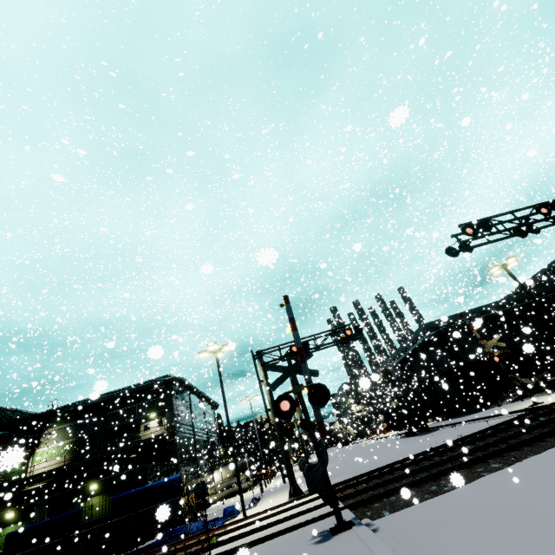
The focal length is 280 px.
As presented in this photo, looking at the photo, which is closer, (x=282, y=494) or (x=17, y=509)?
(x=282, y=494)

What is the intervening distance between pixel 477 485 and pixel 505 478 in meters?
0.78

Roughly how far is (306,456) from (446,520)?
12.7 m

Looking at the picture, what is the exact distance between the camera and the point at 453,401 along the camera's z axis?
3531 centimetres

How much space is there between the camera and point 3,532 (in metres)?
22.1

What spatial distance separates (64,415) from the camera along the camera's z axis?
32844mm

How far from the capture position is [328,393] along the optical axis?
9.35m

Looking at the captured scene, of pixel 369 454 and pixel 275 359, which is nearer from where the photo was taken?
pixel 275 359

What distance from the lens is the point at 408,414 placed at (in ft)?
104

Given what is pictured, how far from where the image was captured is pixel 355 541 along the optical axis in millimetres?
6449

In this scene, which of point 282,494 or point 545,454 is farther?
point 282,494

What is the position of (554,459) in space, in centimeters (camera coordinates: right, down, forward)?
(821, 539, 823)

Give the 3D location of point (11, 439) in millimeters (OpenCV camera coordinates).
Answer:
(-28839, 17548, 30109)

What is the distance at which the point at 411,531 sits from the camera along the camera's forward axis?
6730mm

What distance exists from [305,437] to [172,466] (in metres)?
23.5

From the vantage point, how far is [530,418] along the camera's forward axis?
1452 centimetres

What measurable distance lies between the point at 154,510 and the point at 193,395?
3004 cm

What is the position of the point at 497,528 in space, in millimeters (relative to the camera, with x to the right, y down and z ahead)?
(4314, 4926, 5445)

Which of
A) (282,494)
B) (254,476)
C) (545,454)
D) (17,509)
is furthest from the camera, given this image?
(254,476)

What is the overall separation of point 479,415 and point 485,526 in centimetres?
2636

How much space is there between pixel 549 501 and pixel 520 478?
2304 mm

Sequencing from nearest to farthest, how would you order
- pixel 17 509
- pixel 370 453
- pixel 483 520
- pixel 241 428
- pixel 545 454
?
pixel 483 520, pixel 545 454, pixel 17 509, pixel 370 453, pixel 241 428

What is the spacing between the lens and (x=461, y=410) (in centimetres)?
3431
